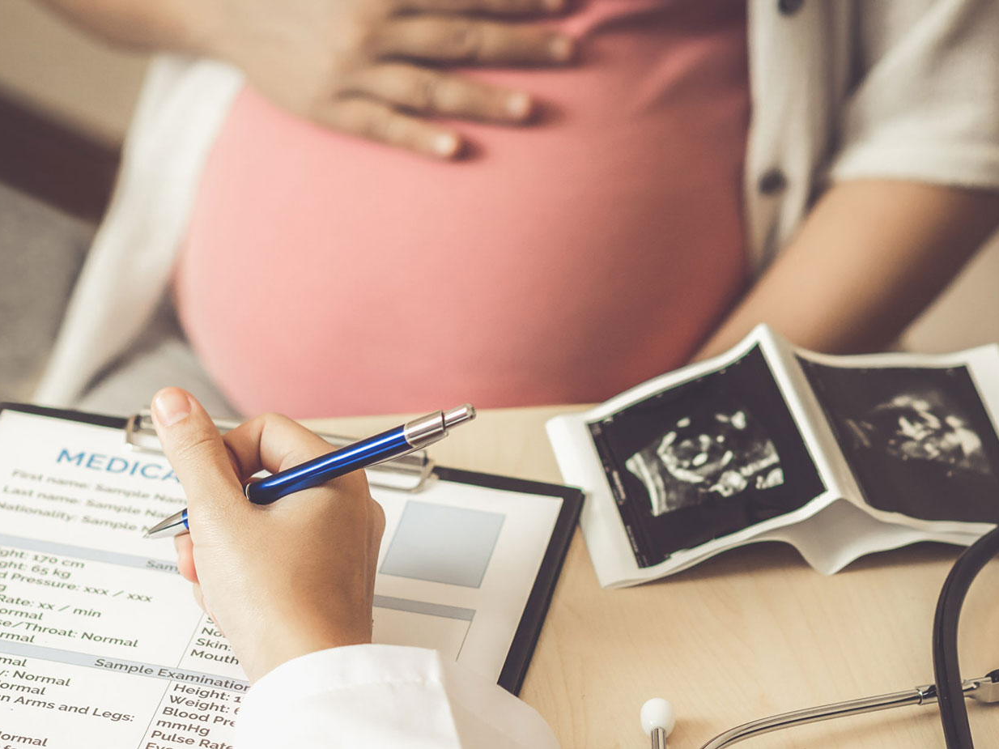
depth to the black and white sonogram at pixel <706, 459> (centimeters) = 46.2
the blue pen at pixel <341, 462> z distance from camera (centimeters) = 39.2
the surface at <922, 116> depth from viewpoint (centimeters) = 58.4
which nearer the surface at <588, 71> or the surface at <753, 633> = surface at <753, 633>
the surface at <311, 143> depth value (centimeters) = 60.8
